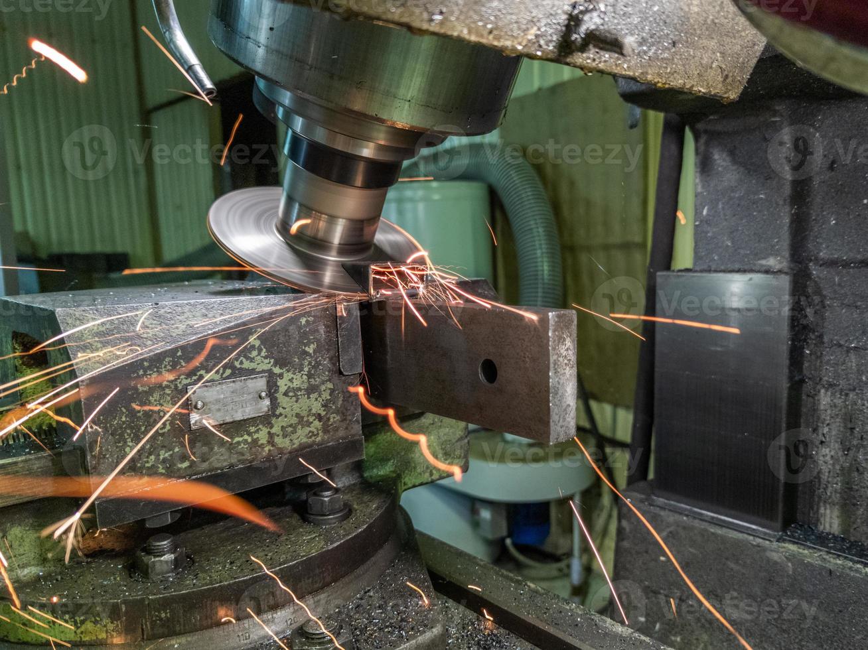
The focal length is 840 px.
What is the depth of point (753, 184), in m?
0.903
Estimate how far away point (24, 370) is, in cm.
70.8
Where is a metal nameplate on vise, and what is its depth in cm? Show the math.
Position in the image: (229, 401)
Edge pixels: (190, 410), (267, 391)
Apparent size = sqrt((267 - 190)^2 + (410 - 391)^2) = 79 px
True size ≈ 6.0 cm
Depth = focal length * true size / apparent size = 840 * 6.0 / 79 = 63.8 cm
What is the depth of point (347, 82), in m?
0.575
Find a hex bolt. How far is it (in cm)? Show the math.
Position in the image: (320, 637)
Edge pixels: (290, 637), (352, 635)
Apparent size = sqrt((352 - 290)^2 + (637 - 635)^2) = 62 px
True size ≈ 4.5 cm
Depth = focal length * true size / apparent size = 840 * 4.5 / 62 = 61.0 cm
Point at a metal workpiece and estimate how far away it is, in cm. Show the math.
Position in the image: (476, 365)
Edge pixels: (363, 340), (575, 385)
Apparent size = sqrt((575 - 363)^2 + (385 - 340)^2) = 217 px
True size ≈ 15.4 cm
Depth = focal length * true size / apparent size = 840 * 15.4 / 217 = 59.6 cm
